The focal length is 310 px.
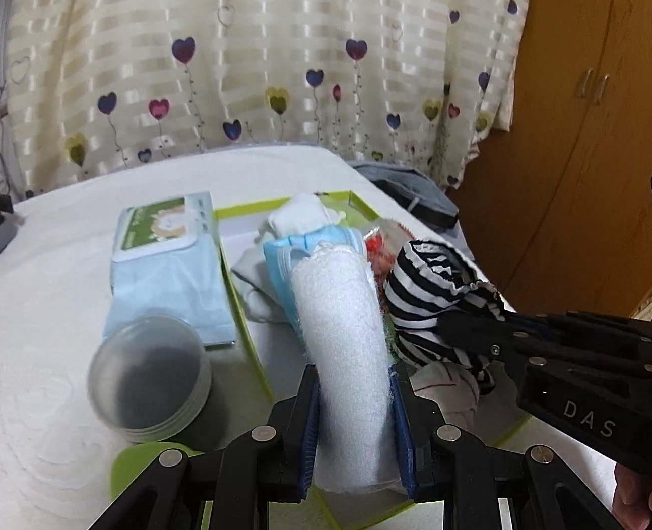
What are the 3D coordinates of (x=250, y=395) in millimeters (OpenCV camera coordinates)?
(-49, 81, 180)

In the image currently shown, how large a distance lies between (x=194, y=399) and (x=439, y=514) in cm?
14.8

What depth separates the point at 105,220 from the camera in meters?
0.321

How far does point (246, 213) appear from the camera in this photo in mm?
298

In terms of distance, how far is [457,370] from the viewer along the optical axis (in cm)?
15.4

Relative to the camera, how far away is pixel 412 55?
0.692 m

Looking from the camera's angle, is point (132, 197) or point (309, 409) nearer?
point (309, 409)

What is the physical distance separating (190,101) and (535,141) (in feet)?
3.068

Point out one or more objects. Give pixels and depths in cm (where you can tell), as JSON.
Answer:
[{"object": "rolled white towel", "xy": [344, 333], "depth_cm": 10.4}, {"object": "white-covered table", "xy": [25, 404]}]

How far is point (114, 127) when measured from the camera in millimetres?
488

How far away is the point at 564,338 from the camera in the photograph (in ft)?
0.385

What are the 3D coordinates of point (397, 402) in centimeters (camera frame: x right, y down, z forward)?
(2.2, 4.3, 8.8)

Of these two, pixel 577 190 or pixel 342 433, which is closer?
pixel 342 433

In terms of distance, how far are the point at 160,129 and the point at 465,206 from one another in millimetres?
982

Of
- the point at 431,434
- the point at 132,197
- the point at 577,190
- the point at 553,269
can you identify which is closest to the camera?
the point at 431,434

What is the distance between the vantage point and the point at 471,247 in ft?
3.443

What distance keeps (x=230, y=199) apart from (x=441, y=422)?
1.164ft

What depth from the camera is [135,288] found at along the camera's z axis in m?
0.164
